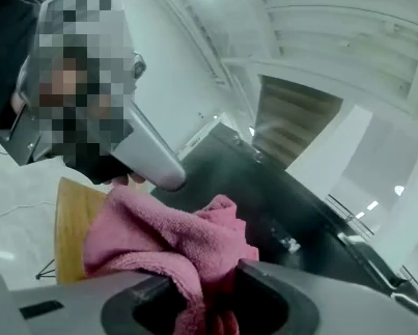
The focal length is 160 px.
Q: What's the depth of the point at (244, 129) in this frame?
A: Maybe 4.42m.
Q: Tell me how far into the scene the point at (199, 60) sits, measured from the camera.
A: Close to 2.98m.
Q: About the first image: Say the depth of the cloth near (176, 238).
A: That's 0.09m.
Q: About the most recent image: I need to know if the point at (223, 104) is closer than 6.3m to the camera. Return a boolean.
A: True
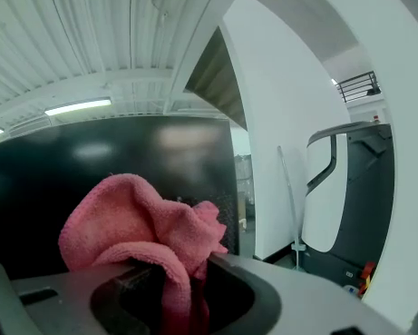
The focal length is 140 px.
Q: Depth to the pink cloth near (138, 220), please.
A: 0.09m.
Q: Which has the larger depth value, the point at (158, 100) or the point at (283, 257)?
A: The point at (158, 100) sits farther back.
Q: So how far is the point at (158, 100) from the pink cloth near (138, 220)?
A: I get 3.30m.
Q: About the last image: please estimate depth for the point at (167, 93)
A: Close to 2.38m.
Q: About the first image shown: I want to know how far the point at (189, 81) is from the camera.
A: About 3.14m.
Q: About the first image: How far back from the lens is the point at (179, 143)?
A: Its depth is about 3.88m.
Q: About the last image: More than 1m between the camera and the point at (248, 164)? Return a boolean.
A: True
